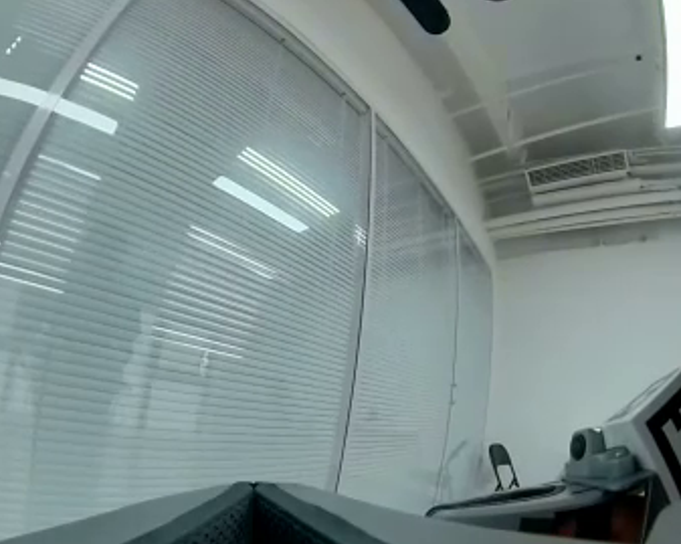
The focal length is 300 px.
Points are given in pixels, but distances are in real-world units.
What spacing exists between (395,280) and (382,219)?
27.3 cm

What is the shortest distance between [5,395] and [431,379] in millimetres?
1747

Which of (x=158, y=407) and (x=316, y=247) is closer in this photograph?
(x=158, y=407)

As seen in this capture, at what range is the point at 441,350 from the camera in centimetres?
177.5

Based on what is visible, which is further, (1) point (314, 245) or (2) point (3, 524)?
(1) point (314, 245)

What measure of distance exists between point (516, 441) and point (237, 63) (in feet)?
11.059

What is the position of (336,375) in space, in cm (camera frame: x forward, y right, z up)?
(100.5, -0.4, -34.5)

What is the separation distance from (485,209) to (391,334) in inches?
102.32

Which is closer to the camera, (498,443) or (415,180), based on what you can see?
(415,180)

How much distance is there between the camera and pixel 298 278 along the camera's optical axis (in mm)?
936

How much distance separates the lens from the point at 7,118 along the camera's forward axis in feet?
1.186

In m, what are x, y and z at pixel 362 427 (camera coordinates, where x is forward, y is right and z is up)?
(1.072, 0.107, -0.574)

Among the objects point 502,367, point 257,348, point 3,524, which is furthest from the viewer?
point 502,367

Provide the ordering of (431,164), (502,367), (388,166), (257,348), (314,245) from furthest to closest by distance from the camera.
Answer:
(502,367)
(431,164)
(388,166)
(314,245)
(257,348)

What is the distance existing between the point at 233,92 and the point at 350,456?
4.223ft

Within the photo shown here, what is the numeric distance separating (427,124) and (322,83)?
3.986 ft

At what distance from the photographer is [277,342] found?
2.720 feet

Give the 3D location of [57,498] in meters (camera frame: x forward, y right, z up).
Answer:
(0.304, -0.511, -0.417)

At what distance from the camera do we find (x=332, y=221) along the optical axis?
1.122 metres

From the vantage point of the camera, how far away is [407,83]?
84.50 inches

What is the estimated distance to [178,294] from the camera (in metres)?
0.620

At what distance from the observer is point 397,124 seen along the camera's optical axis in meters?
1.785

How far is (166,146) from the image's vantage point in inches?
26.05
